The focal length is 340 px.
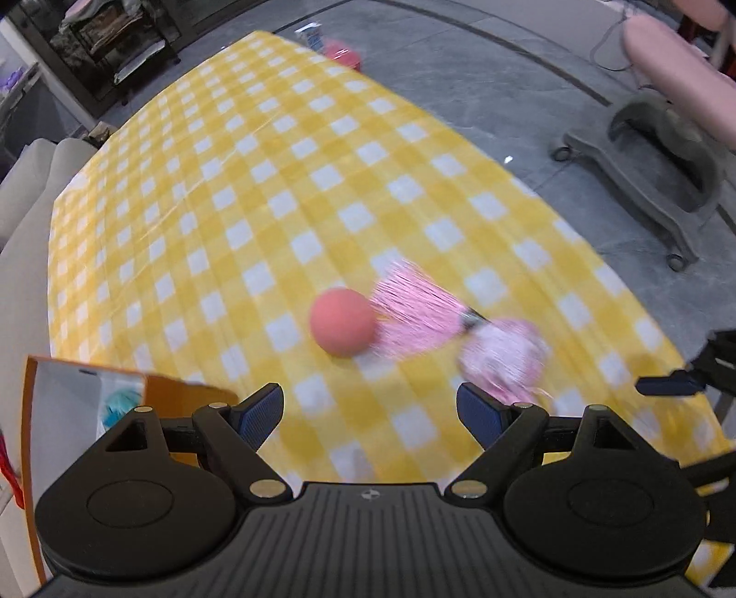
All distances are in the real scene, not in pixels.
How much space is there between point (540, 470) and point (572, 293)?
234 mm

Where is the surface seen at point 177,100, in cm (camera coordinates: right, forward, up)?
(-37.3, 50.0, 40.3)

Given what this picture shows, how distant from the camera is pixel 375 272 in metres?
0.288

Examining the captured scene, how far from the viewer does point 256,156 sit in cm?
37.4

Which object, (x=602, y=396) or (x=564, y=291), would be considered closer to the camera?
(x=602, y=396)

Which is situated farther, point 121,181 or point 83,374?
point 121,181

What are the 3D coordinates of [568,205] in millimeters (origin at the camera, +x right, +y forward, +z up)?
(483, 711, 249)

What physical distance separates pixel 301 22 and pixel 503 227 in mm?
1883

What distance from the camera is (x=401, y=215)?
0.999 ft

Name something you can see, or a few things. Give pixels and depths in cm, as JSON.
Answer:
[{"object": "orange storage box", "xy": [180, 395], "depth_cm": 22.1}, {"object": "tassel", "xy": [415, 317], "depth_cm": 26.8}, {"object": "ball", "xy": [342, 322], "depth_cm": 24.4}, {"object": "pouch", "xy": [504, 354], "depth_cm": 22.5}]

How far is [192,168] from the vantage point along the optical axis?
0.397 metres

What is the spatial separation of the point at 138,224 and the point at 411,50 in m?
1.187

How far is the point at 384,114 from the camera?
1.173ft

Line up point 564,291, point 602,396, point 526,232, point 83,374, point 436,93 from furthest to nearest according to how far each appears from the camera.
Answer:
point 436,93 → point 83,374 → point 526,232 → point 564,291 → point 602,396

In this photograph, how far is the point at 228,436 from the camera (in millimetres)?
79

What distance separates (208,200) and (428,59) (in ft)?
3.556

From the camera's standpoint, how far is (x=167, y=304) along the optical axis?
32.6 cm

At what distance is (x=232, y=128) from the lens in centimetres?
41.0
